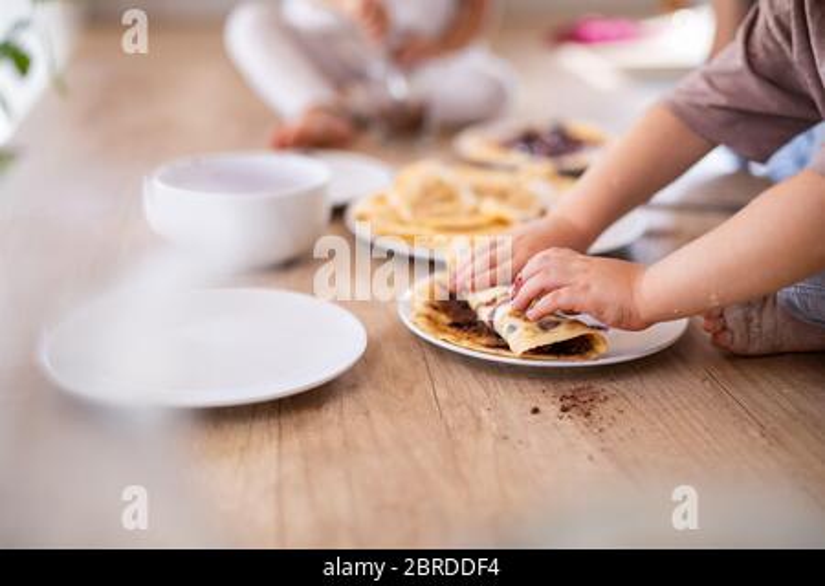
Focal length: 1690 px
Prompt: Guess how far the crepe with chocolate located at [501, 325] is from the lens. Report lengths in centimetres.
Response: 131.3

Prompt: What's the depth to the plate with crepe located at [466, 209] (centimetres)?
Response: 160.2

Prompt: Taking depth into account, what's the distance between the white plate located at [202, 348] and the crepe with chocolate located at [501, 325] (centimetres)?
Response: 23.5

